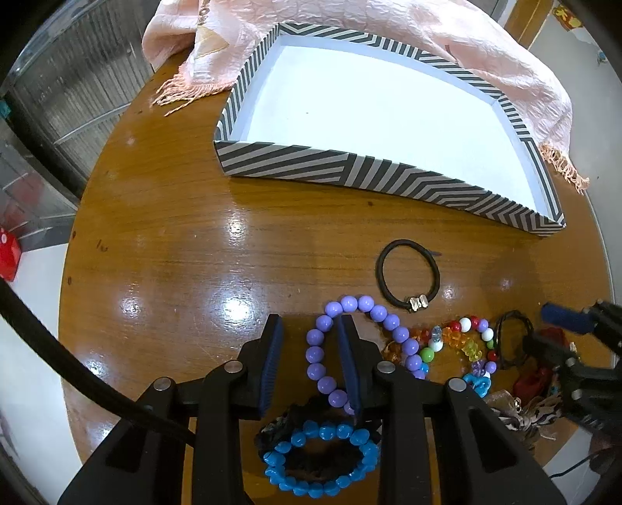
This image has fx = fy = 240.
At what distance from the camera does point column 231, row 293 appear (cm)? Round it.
13

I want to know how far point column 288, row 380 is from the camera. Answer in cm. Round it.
12

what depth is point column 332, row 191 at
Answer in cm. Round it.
16

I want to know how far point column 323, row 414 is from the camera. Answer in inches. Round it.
4

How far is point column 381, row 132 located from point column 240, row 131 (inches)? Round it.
4

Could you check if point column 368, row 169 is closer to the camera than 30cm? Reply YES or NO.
YES

